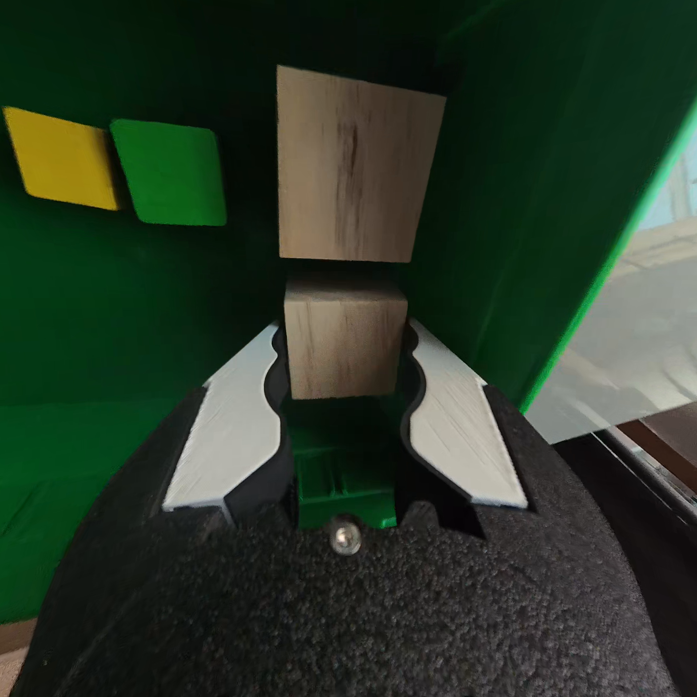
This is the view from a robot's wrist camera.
Depth estimate for the yellow block at <59, 157>, please. -> 9.6 cm
Quick one: depth of pixel <192, 382>? -> 18.6 cm
Along the viewing direction, how far away is the green bin at <528, 225>? -> 8.8 cm
